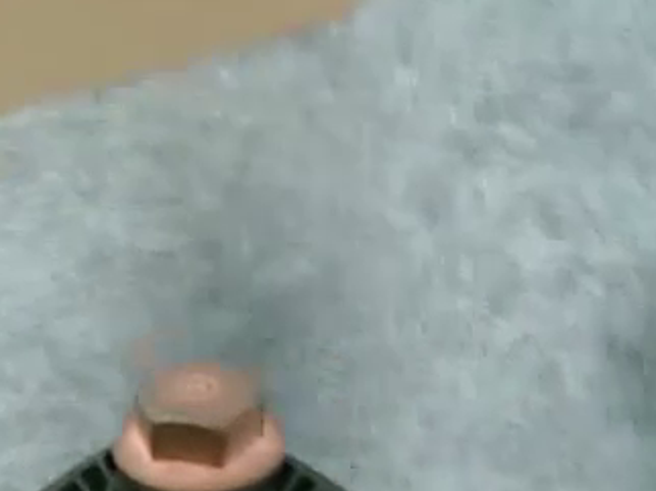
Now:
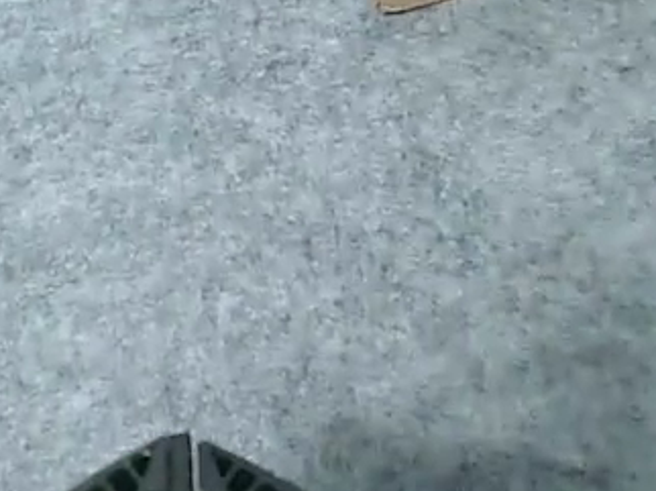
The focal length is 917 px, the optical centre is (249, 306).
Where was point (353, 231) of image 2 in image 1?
out of view
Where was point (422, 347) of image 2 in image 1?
out of view
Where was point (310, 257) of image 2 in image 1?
out of view
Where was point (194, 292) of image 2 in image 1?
out of view
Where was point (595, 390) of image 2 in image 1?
[59, 435]
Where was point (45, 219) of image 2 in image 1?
out of view
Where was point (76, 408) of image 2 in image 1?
out of view
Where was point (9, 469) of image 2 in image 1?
out of view
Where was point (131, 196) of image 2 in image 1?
out of view
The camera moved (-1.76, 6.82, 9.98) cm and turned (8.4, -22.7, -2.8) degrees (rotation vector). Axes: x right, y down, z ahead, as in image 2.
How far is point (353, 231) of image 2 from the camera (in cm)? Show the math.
Match in image 1: out of view, so can't triangulate
Estimated depth ≈ 21.9 cm
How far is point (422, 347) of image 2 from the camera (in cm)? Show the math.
Match in image 1: out of view, so can't triangulate
Estimated depth ≈ 20.0 cm
